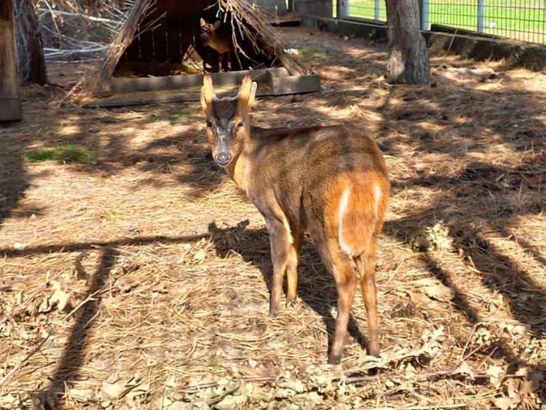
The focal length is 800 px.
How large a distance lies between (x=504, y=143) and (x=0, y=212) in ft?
15.2

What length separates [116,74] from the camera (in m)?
12.2

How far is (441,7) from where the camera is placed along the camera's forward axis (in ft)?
44.0

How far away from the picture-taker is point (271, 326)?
178 inches

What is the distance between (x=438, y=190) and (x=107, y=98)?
536cm

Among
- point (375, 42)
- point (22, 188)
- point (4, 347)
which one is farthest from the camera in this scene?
point (375, 42)

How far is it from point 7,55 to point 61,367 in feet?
19.8

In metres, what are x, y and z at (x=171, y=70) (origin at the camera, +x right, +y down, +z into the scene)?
(-1.63, -2.17, 12.91)

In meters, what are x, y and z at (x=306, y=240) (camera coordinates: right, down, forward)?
(0.24, 0.26, 5.70)

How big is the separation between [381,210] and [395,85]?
22.7 ft

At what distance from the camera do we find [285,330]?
4453 mm

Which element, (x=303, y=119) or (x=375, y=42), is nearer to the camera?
(x=303, y=119)

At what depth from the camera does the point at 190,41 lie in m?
13.6

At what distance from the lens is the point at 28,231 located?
20.0ft

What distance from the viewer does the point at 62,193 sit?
7.00 metres

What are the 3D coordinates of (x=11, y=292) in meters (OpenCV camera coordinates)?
(-1.61, 0.54, 4.93)

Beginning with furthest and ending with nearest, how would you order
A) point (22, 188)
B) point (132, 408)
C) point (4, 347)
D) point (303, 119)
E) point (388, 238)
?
1. point (303, 119)
2. point (22, 188)
3. point (388, 238)
4. point (4, 347)
5. point (132, 408)

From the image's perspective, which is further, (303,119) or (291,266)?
(303,119)

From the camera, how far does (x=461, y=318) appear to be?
14.5 ft

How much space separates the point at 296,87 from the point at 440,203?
4.63 m

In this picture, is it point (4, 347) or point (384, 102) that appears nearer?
point (4, 347)

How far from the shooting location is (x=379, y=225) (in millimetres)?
3961

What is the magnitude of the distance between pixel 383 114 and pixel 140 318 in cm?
527
